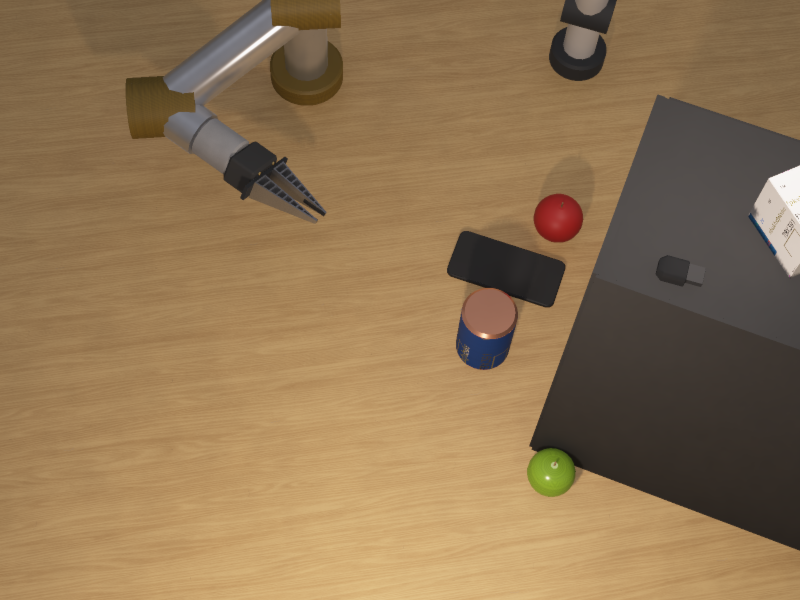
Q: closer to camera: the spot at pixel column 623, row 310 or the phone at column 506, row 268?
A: the spot at pixel column 623, row 310
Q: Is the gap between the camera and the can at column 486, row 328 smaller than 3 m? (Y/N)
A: Y
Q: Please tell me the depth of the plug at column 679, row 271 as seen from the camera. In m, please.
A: 1.26 m
